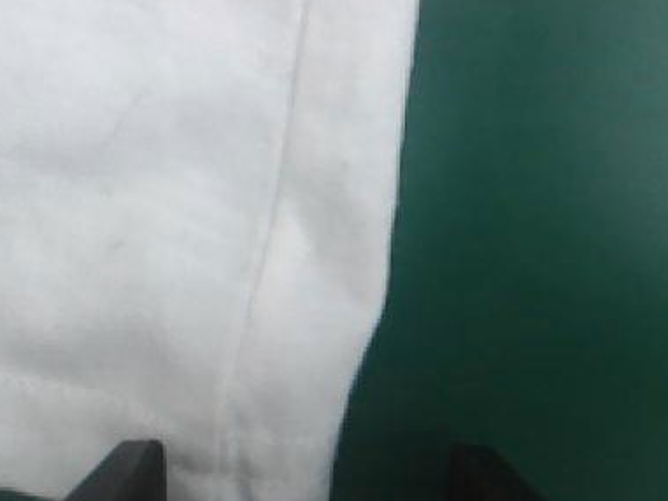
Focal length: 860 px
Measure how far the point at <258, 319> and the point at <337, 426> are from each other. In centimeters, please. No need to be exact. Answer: It comes to 2 cm.
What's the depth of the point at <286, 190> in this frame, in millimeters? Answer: It's roughly 117 mm from the lens.
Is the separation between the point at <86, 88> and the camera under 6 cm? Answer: no
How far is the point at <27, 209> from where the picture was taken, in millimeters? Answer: It's roughly 123 mm from the lens.
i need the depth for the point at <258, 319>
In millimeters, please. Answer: I'd say 121 mm.
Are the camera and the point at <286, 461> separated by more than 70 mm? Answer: yes
